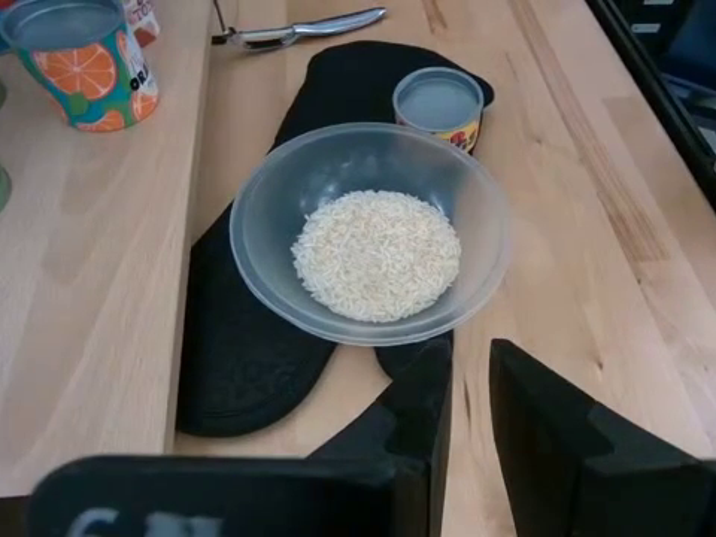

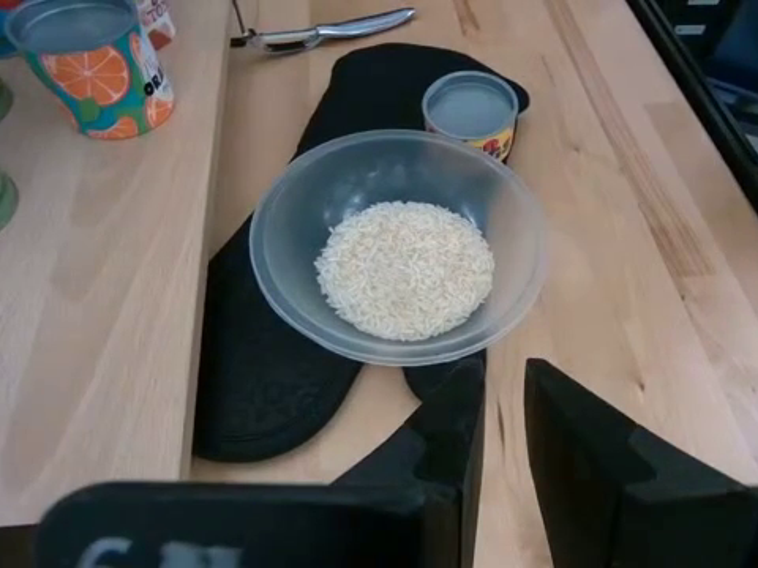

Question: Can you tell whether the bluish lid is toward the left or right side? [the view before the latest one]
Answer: left

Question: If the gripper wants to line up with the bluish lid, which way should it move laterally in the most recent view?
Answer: left

